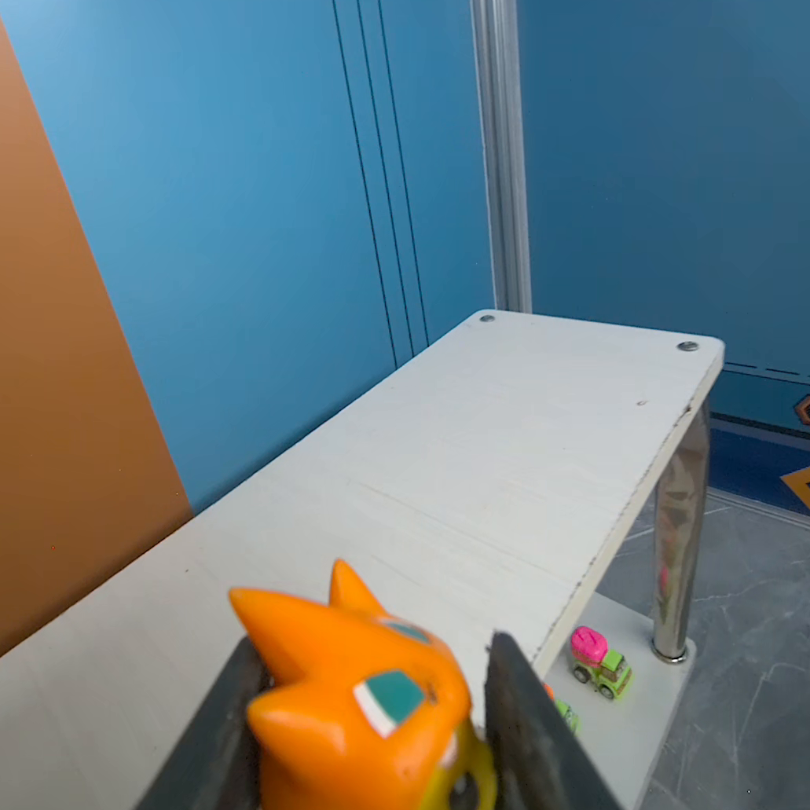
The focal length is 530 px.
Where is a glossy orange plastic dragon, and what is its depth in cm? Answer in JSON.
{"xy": [377, 770], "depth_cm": 6.6}
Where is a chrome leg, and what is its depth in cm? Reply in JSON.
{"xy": [681, 485], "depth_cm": 39.9}
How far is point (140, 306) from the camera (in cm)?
46.2
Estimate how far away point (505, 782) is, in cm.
6.6
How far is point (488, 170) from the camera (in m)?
0.796
